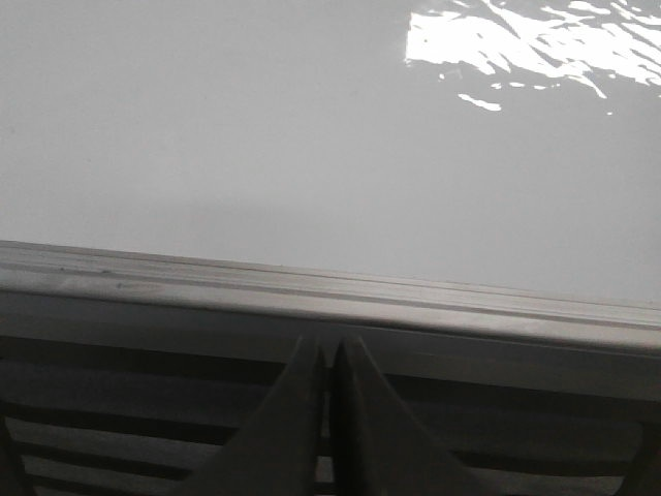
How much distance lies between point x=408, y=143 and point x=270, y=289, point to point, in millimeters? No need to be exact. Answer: 84mm
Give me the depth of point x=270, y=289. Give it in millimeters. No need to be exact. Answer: 207mm
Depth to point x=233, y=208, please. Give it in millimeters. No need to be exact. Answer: 213mm
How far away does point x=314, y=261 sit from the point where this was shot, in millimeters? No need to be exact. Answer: 210mm
